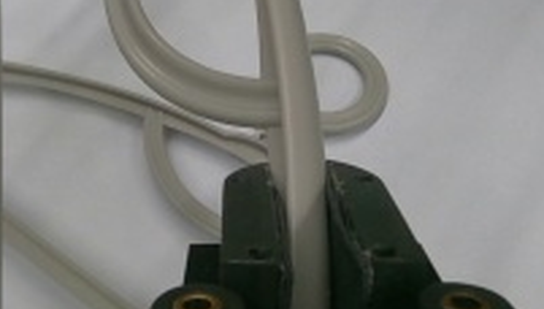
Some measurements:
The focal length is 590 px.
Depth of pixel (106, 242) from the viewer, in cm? around 26.4 cm
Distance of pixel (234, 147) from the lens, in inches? around 11.0 in
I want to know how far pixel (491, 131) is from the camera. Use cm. around 29.1 cm
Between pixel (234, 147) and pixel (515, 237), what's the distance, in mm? around 132 mm
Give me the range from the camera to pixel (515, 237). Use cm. around 26.4 cm
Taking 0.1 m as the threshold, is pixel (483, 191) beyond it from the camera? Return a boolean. true
